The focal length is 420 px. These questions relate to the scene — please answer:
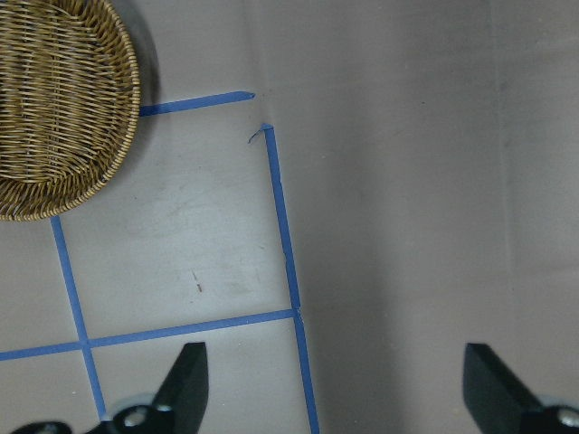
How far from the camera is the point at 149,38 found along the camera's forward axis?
0.415 meters

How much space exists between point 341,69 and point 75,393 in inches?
18.30

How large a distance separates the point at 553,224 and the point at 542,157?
0.245ft

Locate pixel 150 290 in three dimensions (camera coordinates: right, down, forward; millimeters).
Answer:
(-161, 81, 462)

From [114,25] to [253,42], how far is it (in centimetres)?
12.8

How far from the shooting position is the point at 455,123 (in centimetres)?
43.4

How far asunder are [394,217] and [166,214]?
0.243 m

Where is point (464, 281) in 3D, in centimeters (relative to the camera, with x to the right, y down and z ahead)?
(18.4, 7.2, 46.6)

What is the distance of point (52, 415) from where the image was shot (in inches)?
19.18

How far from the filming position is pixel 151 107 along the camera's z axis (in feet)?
1.401

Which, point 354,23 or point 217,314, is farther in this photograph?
point 217,314

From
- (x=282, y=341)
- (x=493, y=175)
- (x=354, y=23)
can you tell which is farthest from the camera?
(x=282, y=341)

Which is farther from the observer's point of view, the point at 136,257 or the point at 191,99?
the point at 136,257

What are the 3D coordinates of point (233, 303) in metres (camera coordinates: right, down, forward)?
(-0.070, 0.096, 0.466)

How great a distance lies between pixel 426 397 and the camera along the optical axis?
0.490 m

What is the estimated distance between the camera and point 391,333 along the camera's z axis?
47.5 centimetres

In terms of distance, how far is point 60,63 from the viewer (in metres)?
0.416

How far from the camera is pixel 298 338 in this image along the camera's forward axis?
0.474 meters

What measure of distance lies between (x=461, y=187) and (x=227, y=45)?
281mm

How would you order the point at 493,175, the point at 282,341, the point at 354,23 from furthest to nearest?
1. the point at 282,341
2. the point at 493,175
3. the point at 354,23

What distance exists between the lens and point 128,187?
1.447 ft

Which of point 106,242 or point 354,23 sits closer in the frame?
point 354,23

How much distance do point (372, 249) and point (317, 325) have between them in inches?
4.17
